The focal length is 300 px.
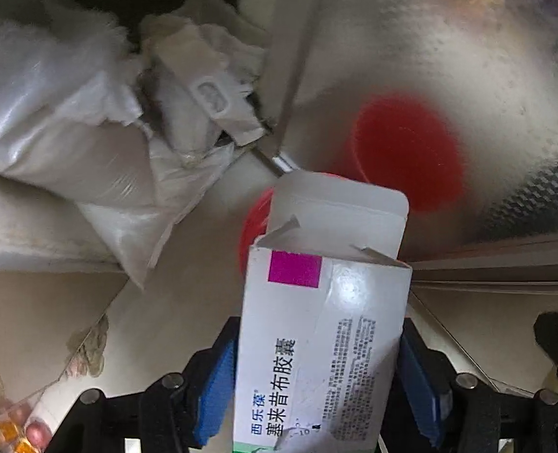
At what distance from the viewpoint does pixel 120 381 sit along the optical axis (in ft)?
1.796

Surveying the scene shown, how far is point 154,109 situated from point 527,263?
0.538 meters

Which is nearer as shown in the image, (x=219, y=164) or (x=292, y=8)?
(x=292, y=8)

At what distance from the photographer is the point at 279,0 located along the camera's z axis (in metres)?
0.227

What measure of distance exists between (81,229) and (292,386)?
1.435 ft

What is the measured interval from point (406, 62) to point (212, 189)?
496 mm

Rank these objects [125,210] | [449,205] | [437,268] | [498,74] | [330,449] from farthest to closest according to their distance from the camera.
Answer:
[125,210] > [437,268] > [449,205] > [498,74] > [330,449]

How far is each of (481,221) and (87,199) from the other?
1.615 feet

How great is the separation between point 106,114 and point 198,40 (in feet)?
0.469

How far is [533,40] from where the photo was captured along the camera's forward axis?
0.096m

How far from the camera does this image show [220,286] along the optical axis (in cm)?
60.2

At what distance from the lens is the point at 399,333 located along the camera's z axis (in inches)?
3.38

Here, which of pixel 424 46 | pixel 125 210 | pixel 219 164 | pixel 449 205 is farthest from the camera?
pixel 219 164

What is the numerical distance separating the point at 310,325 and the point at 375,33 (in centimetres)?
22.6

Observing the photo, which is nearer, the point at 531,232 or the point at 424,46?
the point at 424,46

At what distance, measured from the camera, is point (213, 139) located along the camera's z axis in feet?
1.551

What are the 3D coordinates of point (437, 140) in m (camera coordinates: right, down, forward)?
(0.142, -0.081, 0.237)

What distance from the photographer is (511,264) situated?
0.248 m

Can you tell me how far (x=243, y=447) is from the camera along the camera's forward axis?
3.27 inches

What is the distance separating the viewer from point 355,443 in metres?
0.081

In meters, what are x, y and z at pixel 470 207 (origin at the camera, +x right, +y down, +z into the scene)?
(0.196, -0.022, 0.262)

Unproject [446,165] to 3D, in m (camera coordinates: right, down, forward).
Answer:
(0.159, -0.062, 0.251)

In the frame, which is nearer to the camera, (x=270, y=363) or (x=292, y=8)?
(x=270, y=363)
